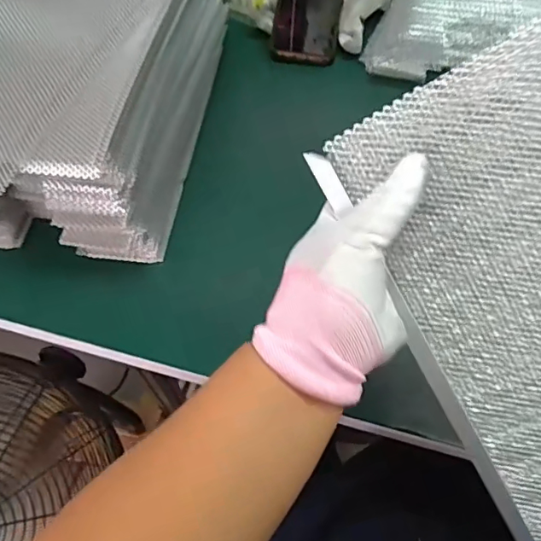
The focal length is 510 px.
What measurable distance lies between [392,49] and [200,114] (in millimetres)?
238

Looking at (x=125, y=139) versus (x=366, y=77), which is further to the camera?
(x=366, y=77)

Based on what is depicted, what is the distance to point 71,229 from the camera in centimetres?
48.5

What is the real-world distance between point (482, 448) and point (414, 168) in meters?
0.17

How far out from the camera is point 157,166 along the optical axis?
51.9 cm

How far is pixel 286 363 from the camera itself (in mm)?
256

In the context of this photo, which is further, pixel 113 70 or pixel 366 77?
pixel 366 77

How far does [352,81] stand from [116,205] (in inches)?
14.36

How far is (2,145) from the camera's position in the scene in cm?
44.9

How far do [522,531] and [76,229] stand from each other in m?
0.43

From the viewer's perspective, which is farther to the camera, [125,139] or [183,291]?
[183,291]

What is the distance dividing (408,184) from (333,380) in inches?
4.26

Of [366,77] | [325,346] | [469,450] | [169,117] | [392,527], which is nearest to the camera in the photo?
[325,346]

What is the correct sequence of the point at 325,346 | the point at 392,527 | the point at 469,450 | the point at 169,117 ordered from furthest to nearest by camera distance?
the point at 169,117
the point at 392,527
the point at 469,450
the point at 325,346

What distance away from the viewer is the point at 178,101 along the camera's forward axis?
0.57 meters

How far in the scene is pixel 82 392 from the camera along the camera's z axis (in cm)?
85.1

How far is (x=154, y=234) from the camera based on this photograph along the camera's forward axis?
0.52 metres

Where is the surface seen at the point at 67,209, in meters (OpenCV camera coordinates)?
(-0.166, -0.047, 0.463)

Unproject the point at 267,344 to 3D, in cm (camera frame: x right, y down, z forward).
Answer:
(-0.1, 3.9, 26.6)

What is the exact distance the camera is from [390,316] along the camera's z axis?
0.28 m

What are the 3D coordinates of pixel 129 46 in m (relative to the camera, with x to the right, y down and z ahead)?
(-0.119, -0.191, 0.497)

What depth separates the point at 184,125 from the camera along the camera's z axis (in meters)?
0.58

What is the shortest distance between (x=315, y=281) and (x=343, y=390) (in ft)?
0.20
